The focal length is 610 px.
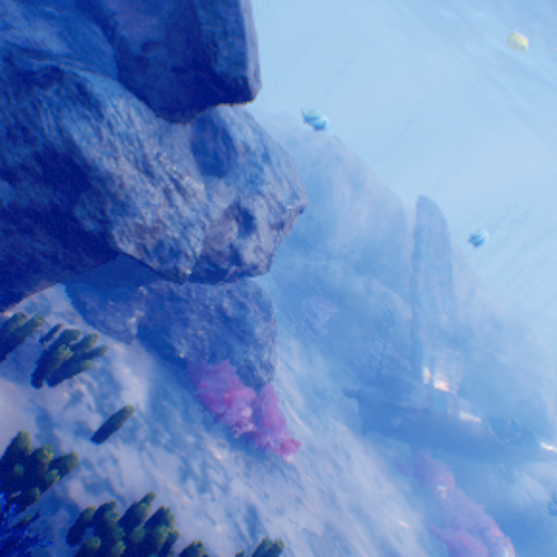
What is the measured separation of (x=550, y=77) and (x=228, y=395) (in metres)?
32.1

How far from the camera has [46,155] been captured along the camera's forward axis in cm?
575

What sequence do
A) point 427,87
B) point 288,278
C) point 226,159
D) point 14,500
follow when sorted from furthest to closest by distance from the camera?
point 427,87, point 288,278, point 226,159, point 14,500

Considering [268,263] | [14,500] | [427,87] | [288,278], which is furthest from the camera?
[427,87]

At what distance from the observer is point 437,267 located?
17.7 metres

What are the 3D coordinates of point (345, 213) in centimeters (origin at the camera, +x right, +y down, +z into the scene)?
(212, -201, 1914)

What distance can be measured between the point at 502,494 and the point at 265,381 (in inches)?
319

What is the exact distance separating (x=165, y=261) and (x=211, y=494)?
9.87ft

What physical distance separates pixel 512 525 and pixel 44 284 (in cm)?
1268

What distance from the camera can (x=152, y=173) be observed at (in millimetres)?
6229

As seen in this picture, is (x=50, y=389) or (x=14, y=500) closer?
(x=14, y=500)

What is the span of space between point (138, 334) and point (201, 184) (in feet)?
9.76

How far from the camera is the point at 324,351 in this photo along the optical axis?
15.8m

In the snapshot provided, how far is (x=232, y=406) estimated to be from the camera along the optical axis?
28.3 ft

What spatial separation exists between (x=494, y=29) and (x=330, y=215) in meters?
21.7

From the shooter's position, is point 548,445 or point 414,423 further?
point 548,445

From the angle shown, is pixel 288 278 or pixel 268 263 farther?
pixel 288 278

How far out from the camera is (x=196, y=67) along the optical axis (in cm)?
599

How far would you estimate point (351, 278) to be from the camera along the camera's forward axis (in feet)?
55.4

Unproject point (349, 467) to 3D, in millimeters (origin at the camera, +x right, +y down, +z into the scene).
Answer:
(1387, 3684, 11797)

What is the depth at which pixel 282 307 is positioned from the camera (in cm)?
1592

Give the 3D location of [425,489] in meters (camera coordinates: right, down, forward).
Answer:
(3.40, 4.84, 13.92)

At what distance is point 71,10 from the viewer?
7.67m
